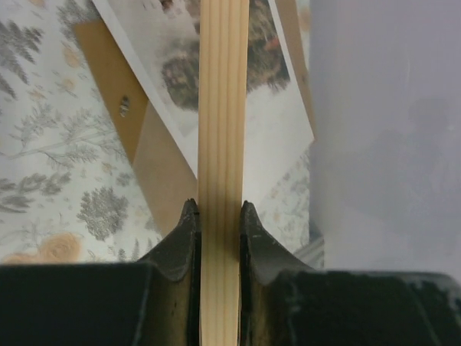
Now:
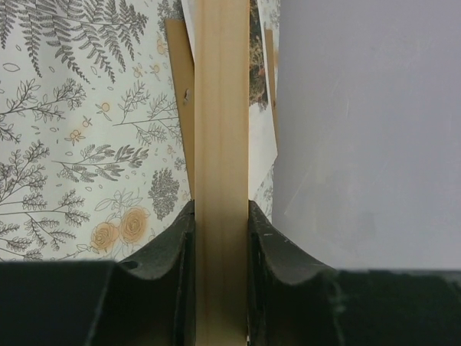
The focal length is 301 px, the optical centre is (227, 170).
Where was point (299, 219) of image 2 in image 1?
[345, 213]
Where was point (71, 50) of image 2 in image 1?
out of view
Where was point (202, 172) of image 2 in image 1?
moved
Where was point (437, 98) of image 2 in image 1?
out of view
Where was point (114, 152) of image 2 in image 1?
[14, 185]
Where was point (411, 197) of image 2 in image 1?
out of view
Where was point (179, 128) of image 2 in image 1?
[119, 142]
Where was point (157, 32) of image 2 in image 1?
[62, 42]
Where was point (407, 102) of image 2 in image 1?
out of view
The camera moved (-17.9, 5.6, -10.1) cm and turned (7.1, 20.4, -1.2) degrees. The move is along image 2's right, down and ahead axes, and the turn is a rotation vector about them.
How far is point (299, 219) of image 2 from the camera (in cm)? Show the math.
Same point in image 1: (345, 213)
Lens distortion: small
Corrected for the turn = (345, 213) rotated by (-7.1, -20.4, 1.2) degrees = (232, 249)
Disparity in x = 232 − 299 = -67 px
Pixels from centre = 232 − 227 = 5 px
Depth = (focal length × move right − pixels from centre × move ahead) ÷ disparity = (301 × (-17.9) − 5 × (-10.1)) ÷ (-67) = (-5387.9 − (-50.5)) ÷ (-67) = -5337.4 ÷ (-67) = 79.7 cm
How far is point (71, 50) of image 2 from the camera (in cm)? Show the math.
Same point in image 1: out of view, so can't triangulate
Depth by eye ≈ 24.5 cm
